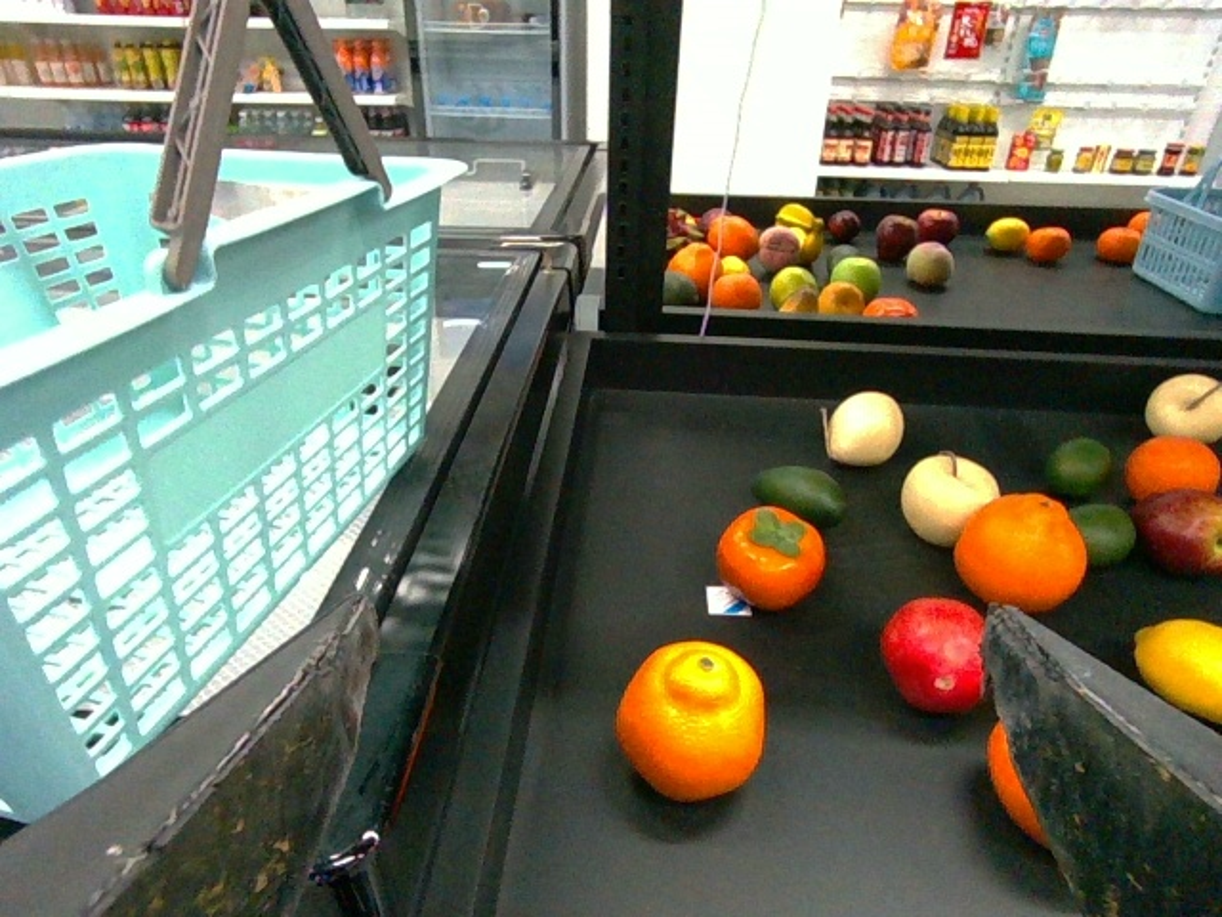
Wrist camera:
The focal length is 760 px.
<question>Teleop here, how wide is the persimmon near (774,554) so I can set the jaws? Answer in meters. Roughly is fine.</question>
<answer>about 0.08 m</answer>
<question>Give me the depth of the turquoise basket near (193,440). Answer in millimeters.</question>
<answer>about 288 mm</answer>
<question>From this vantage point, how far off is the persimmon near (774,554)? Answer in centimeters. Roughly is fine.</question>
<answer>about 60 cm</answer>
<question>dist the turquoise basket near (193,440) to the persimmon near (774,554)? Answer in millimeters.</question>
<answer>about 429 mm</answer>
